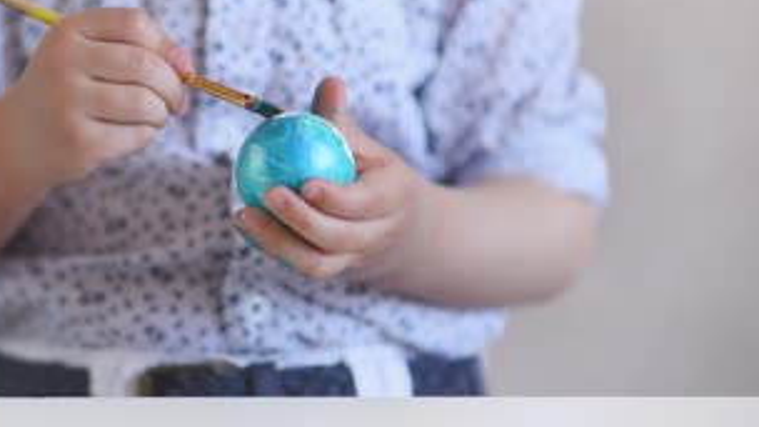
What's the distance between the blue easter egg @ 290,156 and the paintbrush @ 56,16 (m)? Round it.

0.14 m.

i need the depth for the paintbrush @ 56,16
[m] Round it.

1.06 m.

